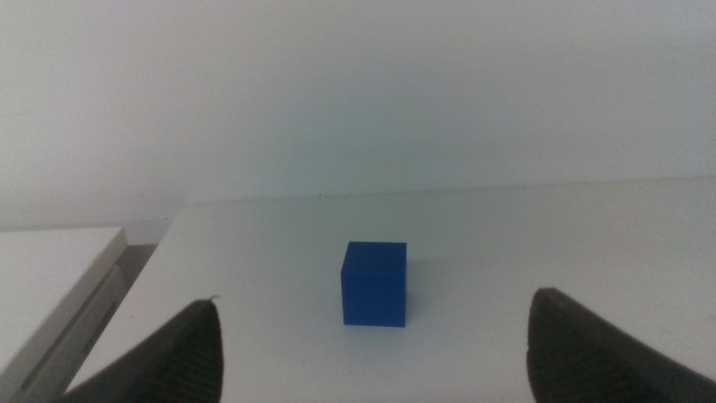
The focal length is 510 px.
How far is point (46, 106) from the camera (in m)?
0.58
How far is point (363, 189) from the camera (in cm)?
63.9
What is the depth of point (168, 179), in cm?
62.9
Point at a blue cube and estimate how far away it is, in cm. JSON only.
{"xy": [374, 262], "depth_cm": 40.6}
